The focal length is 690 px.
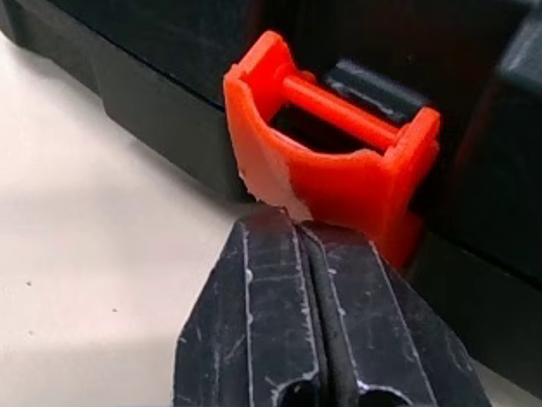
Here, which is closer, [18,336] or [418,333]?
[418,333]

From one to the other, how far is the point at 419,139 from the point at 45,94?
4.27 inches

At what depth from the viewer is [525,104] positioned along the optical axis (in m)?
0.082

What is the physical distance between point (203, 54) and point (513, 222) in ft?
0.178

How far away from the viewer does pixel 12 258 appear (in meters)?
0.131

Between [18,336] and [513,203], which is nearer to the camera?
[513,203]

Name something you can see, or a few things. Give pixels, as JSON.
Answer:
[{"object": "small orange latch", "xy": [331, 141]}]

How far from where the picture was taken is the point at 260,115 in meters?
0.099

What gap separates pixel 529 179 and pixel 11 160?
0.110m

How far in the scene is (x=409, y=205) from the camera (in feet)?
0.318

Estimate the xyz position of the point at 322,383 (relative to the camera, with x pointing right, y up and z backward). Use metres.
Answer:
(0.005, -0.017, -0.063)

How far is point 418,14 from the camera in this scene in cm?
9.2

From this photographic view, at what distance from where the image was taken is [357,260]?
85mm

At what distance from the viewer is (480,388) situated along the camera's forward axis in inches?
2.51

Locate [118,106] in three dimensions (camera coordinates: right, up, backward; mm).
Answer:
(-33, 21, -146)

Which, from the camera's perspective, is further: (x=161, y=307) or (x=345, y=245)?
(x=161, y=307)

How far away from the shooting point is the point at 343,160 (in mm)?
88

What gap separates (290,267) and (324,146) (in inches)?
1.07
